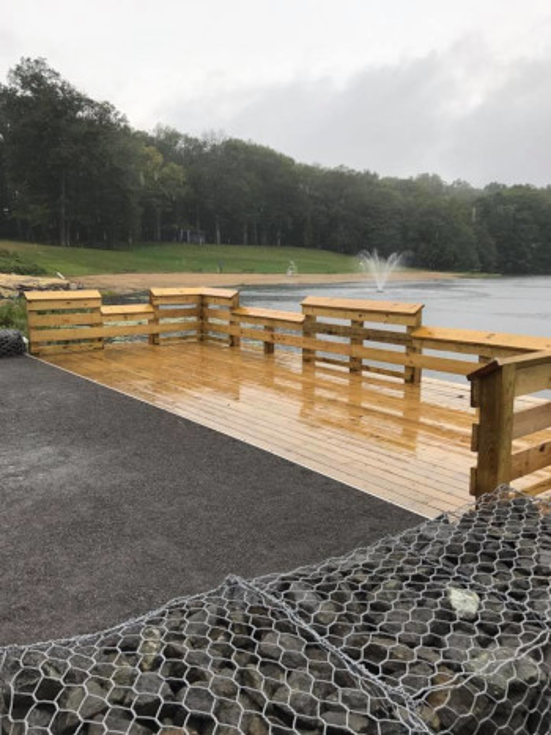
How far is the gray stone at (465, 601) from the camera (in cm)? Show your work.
Endpoints: (447, 599), (479, 599)
Real size ≈ 11.7 cm
Size in pixels = 479 − 447 = 32 px
Focal length ≈ 640 px
Distance from the camera = focal length × real size ÷ size in pixels = 640 × 11.7 ÷ 32 = 234.0 cm
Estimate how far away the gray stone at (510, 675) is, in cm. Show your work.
Endpoints: (469, 676), (540, 665)
Real size ≈ 22.3 cm
Size in pixels = √((540 − 469)² + (676 − 665)²) = 72 px
Distance from the camera = focal length × real size ÷ size in pixels = 640 × 22.3 ÷ 72 = 198.2 cm
